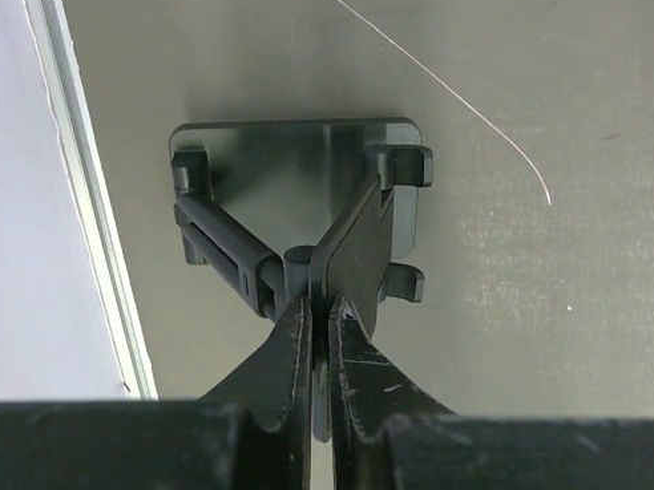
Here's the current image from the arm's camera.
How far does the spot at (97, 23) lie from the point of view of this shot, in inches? 10.4 inches
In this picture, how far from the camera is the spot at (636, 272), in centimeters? 25.3 centimeters
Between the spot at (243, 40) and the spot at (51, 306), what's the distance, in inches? 7.8 inches
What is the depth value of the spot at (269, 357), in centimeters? 9.9 centimeters
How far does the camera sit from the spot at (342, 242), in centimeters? 14.4 centimeters
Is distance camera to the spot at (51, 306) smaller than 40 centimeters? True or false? True
